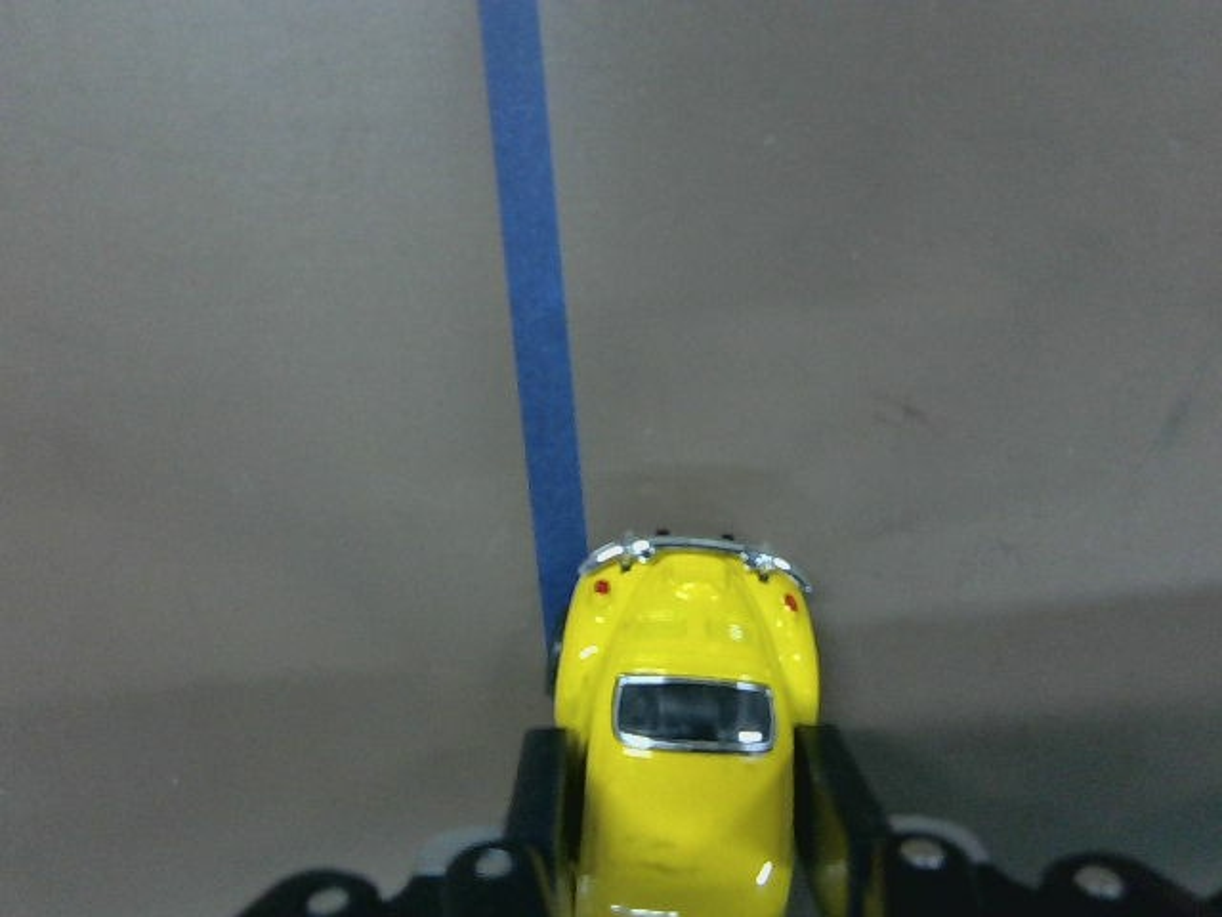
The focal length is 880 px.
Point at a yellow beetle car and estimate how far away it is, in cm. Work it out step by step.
Pixel: (690, 660)
Edge pixels: (562, 725), (795, 725)
Span in pixels = 795 - 562 = 233 px
True span ≈ 3.9 cm
Depth = focal length × true span / span in pixels = 880 × 3.9 / 233 = 14.7 cm
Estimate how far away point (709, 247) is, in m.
0.158
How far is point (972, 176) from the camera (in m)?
0.155
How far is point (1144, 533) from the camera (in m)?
0.166
